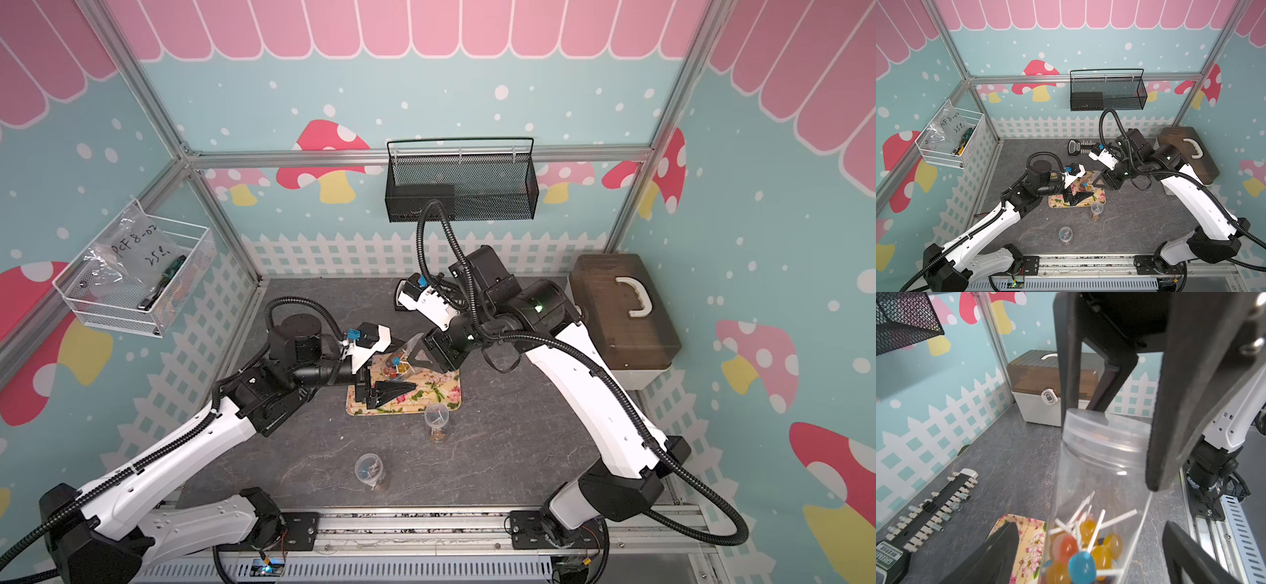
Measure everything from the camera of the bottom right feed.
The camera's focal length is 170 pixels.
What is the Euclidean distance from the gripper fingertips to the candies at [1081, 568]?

1.6 cm

